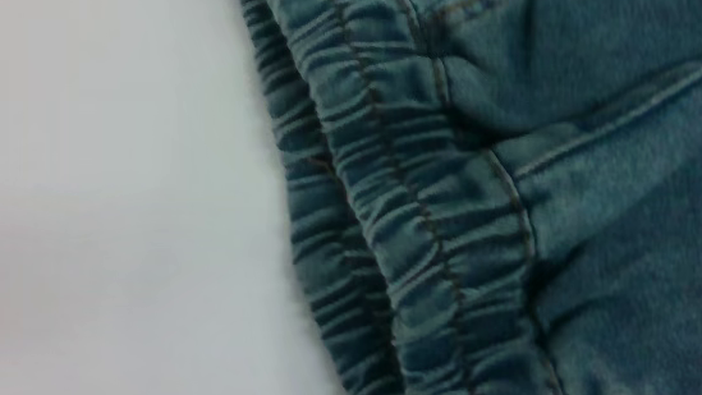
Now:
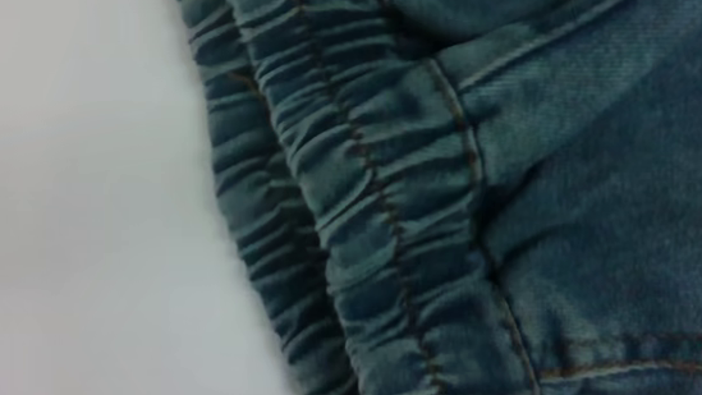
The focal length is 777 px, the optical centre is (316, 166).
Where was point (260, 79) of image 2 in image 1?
[337, 164]
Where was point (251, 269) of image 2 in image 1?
[322, 328]
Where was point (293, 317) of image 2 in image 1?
[359, 373]
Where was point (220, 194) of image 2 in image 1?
[297, 262]
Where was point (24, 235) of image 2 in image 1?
[127, 294]
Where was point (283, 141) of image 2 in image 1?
[359, 216]
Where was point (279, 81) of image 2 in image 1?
[354, 166]
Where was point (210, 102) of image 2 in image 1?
[290, 182]
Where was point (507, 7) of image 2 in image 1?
[550, 108]
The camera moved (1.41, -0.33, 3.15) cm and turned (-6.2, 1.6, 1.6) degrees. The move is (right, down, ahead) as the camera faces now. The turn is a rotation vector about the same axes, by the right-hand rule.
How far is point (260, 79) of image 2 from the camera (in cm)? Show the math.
In image 1: (337, 164)
Lens distortion: small
Corrected for the turn = (337, 164) rotated by (6.2, -1.6, -1.6) degrees = (314, 79)
Disparity in x = 314 - 260 = 54 px
Pixels from centre = 314 - 316 = -2 px
Depth = (focal length · move right - pixels from centre · move ahead) / disparity = (777 · 1.41 - (-2) · 3.15) / 54 = (1095.57 - (-6.3)) / 54 = 1101.87 / 54 = 20.4 cm
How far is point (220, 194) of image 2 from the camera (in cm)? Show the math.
In image 1: (297, 262)
Lens distortion: small
Corrected for the turn = (297, 262) rotated by (6.2, -1.6, -1.6) degrees = (277, 178)
Disparity in x = 277 - 220 = 57 px
Pixels from centre = 277 - 316 = -39 px
Depth = (focal length · move right - pixels from centre · move ahead) / disparity = (777 · 1.41 - (-39) · 3.15) / 57 = (1095.57 - (-122.85)) / 57 = 1218.42 / 57 = 21.4 cm
